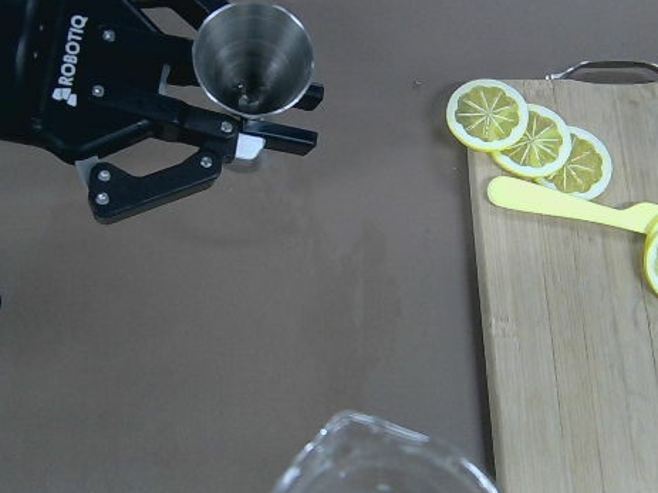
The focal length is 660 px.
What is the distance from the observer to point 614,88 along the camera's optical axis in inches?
19.35

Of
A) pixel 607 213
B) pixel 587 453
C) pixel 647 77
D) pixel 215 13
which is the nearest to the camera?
pixel 215 13

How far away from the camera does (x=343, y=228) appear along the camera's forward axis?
47.6 centimetres

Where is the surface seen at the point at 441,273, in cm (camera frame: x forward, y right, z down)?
(47.1, 8.0, 1.9)

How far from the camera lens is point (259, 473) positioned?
434mm

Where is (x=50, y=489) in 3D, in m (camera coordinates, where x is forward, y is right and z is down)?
(0.426, -0.179, 0.156)

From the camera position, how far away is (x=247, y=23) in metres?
0.266

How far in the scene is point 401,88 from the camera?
1.657ft

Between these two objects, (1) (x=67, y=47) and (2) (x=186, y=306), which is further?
(2) (x=186, y=306)

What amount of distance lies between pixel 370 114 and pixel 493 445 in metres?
0.251

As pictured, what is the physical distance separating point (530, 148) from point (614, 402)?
0.591 ft

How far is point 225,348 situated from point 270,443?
70 millimetres

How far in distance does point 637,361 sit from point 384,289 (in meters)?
0.174

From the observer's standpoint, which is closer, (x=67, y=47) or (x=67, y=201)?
(x=67, y=47)

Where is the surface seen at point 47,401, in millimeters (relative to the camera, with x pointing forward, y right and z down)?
(439, -188, 103)

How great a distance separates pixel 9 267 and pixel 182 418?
0.163 m

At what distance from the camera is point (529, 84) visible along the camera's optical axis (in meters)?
0.490

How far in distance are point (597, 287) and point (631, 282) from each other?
2.4cm

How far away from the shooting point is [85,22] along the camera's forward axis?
0.267m

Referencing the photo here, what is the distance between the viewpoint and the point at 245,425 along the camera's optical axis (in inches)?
17.34

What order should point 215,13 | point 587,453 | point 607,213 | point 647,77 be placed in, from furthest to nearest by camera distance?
point 647,77, point 607,213, point 587,453, point 215,13

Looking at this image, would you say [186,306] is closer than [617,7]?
Yes

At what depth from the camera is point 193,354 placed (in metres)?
0.450
